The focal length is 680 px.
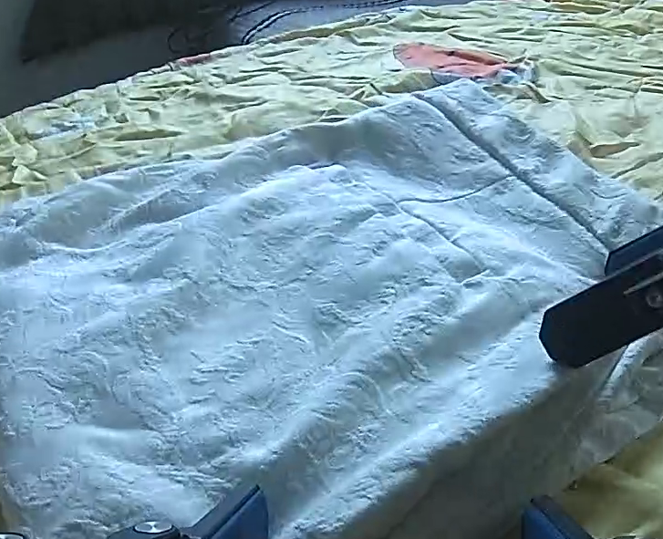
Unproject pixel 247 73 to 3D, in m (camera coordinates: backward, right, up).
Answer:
(-0.657, -0.086, 0.195)

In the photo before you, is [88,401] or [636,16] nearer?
[88,401]

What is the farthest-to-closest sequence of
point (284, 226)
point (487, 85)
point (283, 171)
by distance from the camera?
point (487, 85), point (283, 171), point (284, 226)

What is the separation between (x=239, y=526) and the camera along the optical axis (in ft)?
0.400

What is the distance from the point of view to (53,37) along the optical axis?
4.265ft

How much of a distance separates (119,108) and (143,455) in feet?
1.656

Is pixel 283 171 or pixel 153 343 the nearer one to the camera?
pixel 153 343

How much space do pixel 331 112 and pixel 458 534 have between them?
0.380 metres

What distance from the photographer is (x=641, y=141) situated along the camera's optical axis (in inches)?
15.31

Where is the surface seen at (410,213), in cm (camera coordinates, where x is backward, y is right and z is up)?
(-26.1, 3.0, 2.2)

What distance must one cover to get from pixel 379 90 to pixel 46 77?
3.561ft

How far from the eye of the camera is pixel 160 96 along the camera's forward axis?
619 millimetres

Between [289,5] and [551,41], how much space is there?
720mm

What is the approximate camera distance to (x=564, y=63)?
56.1 centimetres

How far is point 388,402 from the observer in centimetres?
17.4

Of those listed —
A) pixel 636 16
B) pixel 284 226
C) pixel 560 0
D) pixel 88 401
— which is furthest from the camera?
pixel 560 0

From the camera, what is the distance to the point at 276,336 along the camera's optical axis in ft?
0.688

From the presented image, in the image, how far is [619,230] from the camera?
0.243m

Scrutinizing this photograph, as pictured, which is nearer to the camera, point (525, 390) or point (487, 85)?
point (525, 390)

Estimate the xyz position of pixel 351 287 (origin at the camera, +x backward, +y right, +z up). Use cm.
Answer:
(-22.4, 0.7, -0.6)

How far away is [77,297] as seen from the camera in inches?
9.15

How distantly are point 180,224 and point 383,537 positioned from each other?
164 mm

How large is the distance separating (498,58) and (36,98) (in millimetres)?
1097
